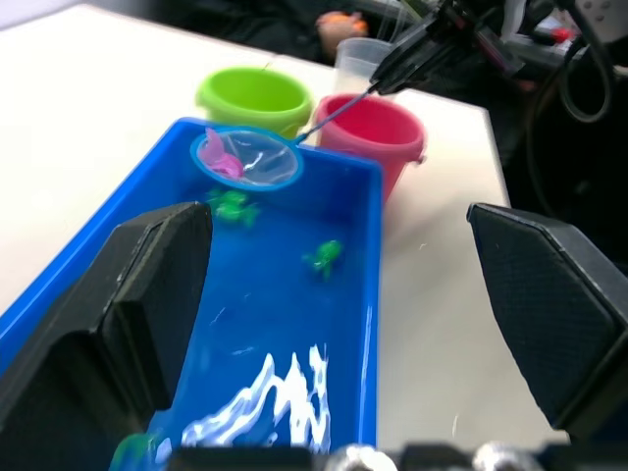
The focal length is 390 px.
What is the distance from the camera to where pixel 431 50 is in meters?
0.290

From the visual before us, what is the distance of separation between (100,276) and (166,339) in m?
0.016

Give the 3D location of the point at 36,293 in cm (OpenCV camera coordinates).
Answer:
(-14.6, 3.2, 20.3)

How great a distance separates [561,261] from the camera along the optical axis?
65 millimetres

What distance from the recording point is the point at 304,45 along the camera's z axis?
969 mm

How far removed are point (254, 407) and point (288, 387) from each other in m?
0.025

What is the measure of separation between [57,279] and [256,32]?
0.864 m

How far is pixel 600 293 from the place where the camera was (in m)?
0.058

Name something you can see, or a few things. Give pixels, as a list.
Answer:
- cup (365,60)

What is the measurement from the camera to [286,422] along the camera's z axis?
230mm

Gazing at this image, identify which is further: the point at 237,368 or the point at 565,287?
the point at 237,368

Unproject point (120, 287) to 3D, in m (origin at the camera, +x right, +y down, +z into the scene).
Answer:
(-0.029, 0.008, 0.059)

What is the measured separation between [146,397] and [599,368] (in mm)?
74

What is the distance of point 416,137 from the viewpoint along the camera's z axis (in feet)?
1.190

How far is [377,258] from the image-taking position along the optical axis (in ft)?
0.865

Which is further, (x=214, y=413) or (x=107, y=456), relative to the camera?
(x=214, y=413)

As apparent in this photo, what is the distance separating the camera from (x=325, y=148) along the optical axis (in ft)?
1.103

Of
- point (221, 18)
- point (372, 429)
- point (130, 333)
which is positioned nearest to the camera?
point (130, 333)
